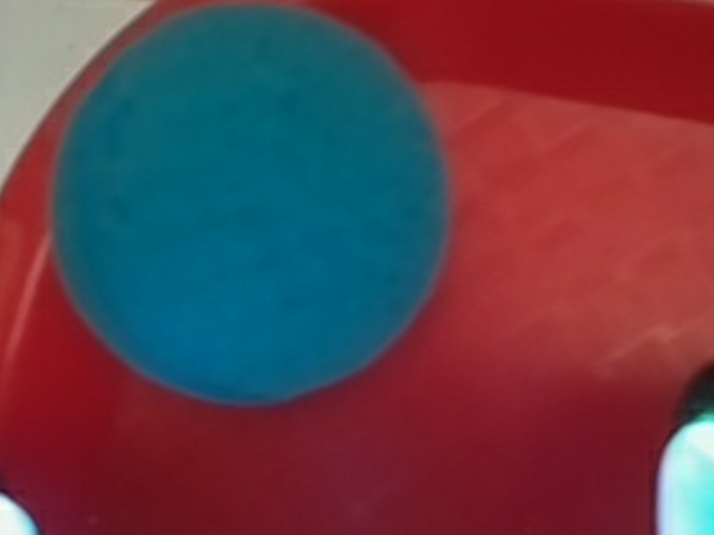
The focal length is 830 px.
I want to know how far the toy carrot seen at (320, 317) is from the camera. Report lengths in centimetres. I don't see a toy carrot.
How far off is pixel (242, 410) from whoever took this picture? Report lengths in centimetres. about 11.0 cm
